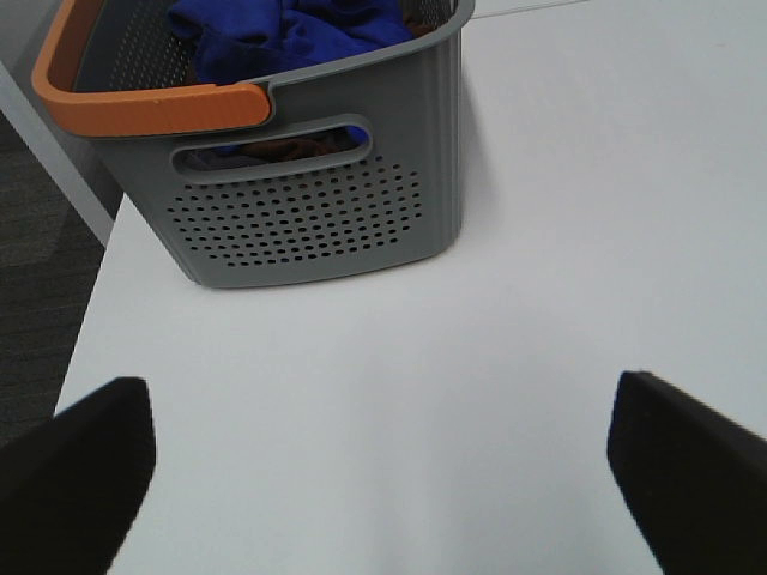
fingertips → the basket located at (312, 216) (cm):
29.7
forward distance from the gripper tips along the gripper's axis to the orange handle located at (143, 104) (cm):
22.7
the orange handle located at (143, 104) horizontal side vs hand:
left
